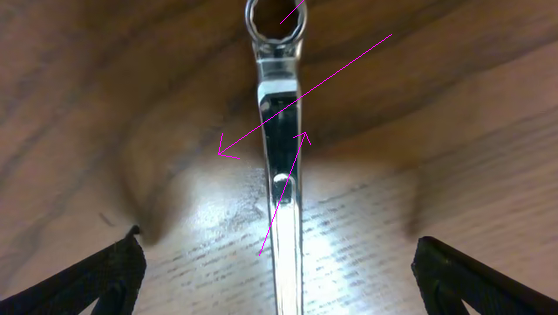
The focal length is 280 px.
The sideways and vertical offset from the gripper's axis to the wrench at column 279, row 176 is 0.1cm right and 2.9cm up.
